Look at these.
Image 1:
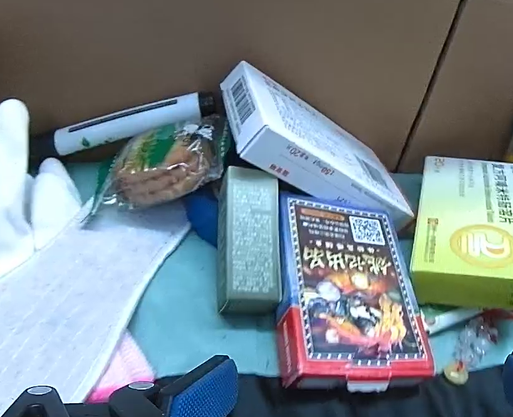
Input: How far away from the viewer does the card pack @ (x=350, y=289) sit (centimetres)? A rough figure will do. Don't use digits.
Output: nineteen centimetres
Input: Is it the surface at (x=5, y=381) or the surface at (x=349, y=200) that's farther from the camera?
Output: the surface at (x=349, y=200)
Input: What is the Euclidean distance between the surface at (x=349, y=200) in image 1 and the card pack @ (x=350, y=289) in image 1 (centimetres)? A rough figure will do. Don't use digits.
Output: six centimetres
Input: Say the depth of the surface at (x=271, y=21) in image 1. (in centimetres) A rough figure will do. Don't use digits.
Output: twenty-three centimetres
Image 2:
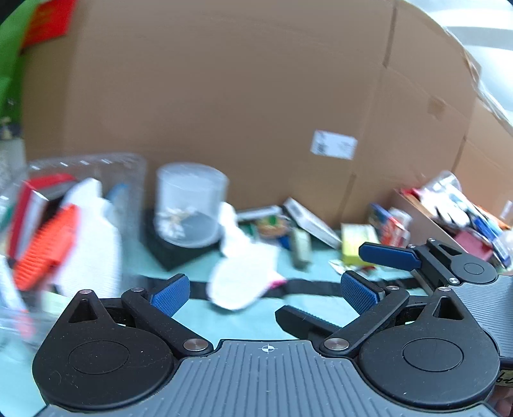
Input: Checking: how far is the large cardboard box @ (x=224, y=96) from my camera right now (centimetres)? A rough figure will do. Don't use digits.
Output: thirty-two centimetres
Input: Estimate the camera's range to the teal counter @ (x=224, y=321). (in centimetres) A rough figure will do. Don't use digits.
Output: twenty-six centimetres
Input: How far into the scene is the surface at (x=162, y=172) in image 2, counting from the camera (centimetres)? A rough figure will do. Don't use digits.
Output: twenty-eight centimetres
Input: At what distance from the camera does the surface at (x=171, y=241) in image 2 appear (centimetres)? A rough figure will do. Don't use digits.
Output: thirty centimetres
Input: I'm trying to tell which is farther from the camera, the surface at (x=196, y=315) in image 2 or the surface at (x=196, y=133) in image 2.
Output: the surface at (x=196, y=133) in image 2
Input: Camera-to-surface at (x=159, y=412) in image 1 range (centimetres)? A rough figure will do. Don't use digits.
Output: nine centimetres
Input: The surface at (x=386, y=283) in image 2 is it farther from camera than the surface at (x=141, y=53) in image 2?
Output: yes
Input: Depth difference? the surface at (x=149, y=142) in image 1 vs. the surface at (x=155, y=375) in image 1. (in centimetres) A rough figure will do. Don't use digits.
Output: six centimetres
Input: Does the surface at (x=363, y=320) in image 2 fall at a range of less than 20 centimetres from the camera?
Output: yes
